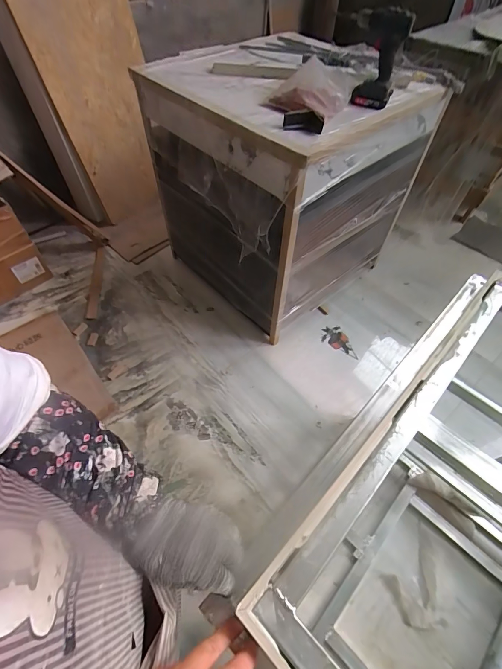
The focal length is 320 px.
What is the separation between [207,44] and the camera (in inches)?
69.87

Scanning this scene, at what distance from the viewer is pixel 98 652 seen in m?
0.246

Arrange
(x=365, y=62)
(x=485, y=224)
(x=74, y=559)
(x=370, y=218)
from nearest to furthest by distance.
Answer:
(x=74, y=559) < (x=365, y=62) < (x=370, y=218) < (x=485, y=224)

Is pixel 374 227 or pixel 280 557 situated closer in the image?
pixel 280 557

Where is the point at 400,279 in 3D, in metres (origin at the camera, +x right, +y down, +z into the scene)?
(0.852, -0.316, 1.849)

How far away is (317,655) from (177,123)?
136.7 cm

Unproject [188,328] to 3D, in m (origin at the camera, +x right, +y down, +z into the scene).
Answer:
(-0.306, -0.030, 1.595)

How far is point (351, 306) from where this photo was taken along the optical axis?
1.691 meters

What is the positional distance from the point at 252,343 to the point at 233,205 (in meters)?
0.644

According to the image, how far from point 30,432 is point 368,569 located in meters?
1.144

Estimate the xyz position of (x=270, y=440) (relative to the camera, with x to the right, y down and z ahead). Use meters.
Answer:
(0.079, 0.424, 1.293)

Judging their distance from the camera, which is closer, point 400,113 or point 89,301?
point 400,113

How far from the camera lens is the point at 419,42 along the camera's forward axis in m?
1.573

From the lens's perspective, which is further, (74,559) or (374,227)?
(374,227)

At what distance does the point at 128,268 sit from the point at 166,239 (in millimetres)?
268

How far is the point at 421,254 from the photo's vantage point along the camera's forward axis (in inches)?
75.87

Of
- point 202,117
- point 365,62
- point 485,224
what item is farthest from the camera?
point 485,224

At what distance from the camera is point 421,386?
0.475m

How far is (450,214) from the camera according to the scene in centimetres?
195.1

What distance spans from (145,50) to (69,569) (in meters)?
2.455

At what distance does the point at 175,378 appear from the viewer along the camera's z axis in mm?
1419

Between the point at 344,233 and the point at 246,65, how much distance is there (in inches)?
28.53

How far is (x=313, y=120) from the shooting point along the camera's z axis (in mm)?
910
